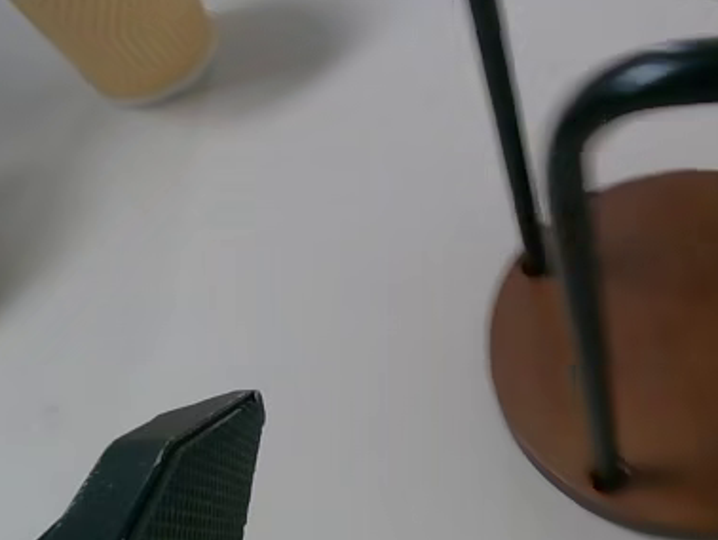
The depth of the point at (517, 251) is 22.7 cm.
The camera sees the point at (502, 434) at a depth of 19.5 cm.
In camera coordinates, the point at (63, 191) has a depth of 30.5 cm.
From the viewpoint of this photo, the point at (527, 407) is 19.2 cm away.
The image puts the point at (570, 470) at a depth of 17.7 cm.
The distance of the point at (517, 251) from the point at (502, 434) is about 6.0 cm.
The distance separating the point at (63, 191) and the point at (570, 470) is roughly 22.3 cm.
